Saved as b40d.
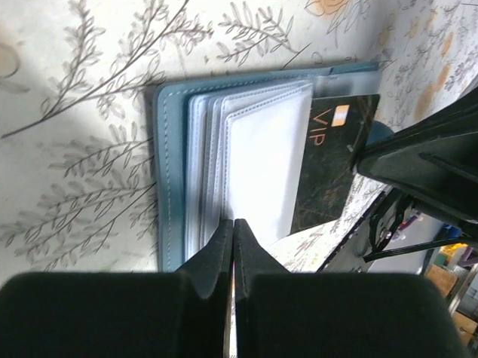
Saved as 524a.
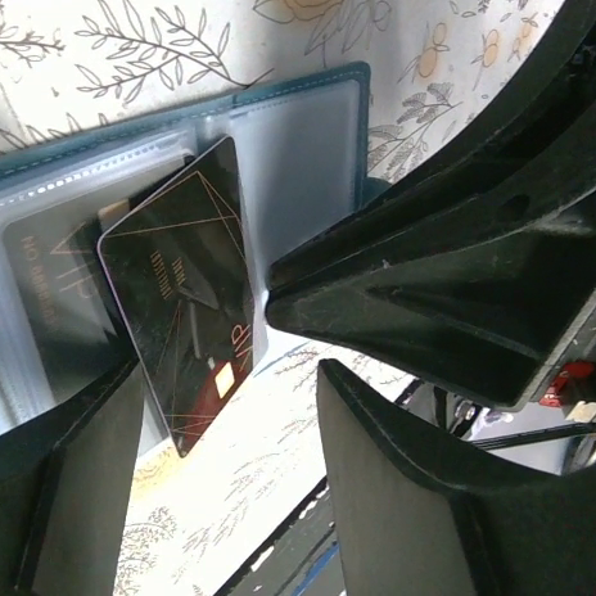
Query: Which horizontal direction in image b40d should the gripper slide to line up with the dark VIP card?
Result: right
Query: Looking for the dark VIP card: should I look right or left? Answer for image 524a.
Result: left
